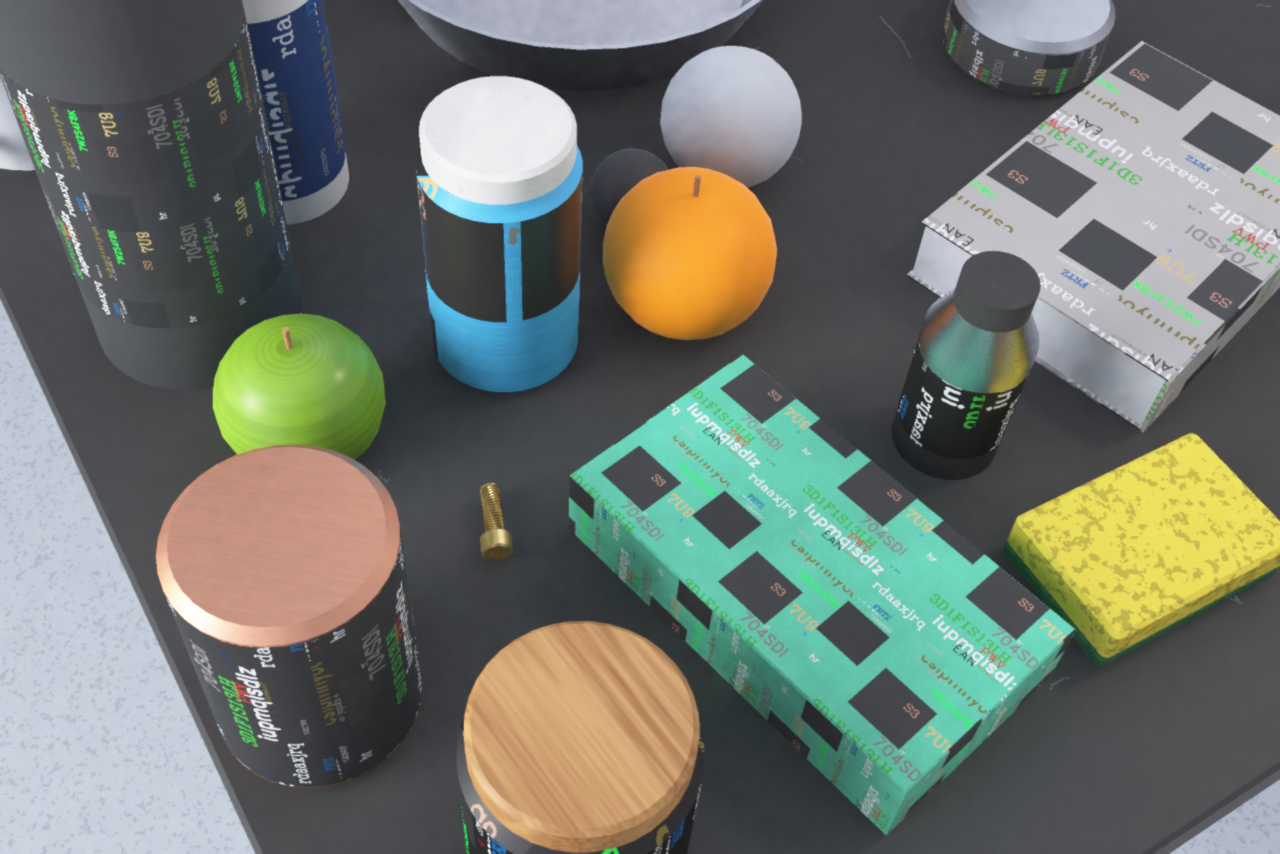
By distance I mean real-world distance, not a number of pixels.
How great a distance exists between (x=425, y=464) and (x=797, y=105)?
0.798ft

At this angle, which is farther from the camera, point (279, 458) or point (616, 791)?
point (279, 458)

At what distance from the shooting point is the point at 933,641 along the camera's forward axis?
519mm

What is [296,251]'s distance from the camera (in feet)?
2.198

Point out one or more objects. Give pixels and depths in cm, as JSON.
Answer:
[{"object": "can", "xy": [1028, 42], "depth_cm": 73.6}, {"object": "sponge", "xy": [1146, 547], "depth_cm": 56.5}]

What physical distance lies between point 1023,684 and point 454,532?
0.739 ft

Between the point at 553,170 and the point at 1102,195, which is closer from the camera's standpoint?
the point at 553,170

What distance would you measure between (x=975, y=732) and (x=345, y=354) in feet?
0.893

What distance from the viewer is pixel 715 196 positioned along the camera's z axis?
0.607 metres

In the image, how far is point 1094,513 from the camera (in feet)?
1.881

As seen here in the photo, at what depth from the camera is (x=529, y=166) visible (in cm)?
52.9

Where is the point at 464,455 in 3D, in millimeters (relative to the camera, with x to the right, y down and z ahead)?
(-73, 12, 605)

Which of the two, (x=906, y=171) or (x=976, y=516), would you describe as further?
(x=906, y=171)

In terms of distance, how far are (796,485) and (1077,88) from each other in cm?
33.9

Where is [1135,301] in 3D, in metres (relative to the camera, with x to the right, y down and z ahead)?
(0.214, -0.054, 0.629)

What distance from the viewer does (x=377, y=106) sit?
28.87 inches

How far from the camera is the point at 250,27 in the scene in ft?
1.940

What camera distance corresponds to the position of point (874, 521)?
54.9 cm
